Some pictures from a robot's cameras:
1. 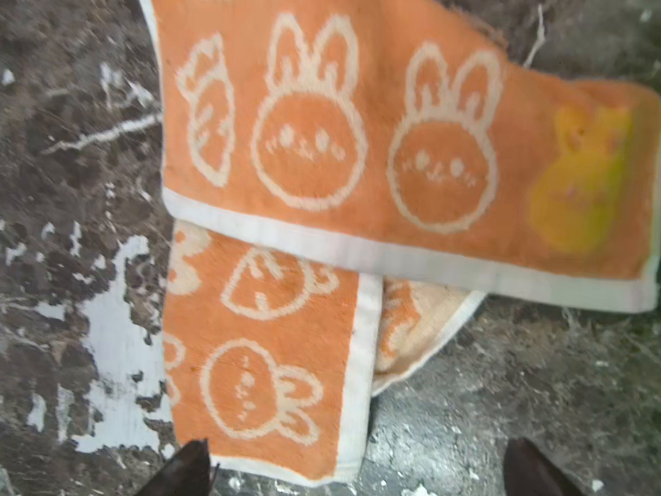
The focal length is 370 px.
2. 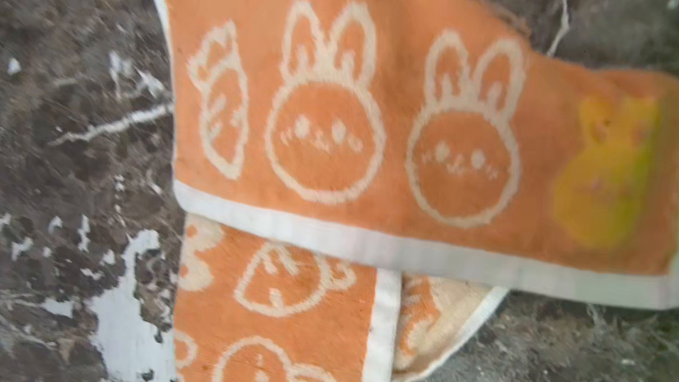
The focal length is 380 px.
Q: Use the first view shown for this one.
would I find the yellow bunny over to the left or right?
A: right
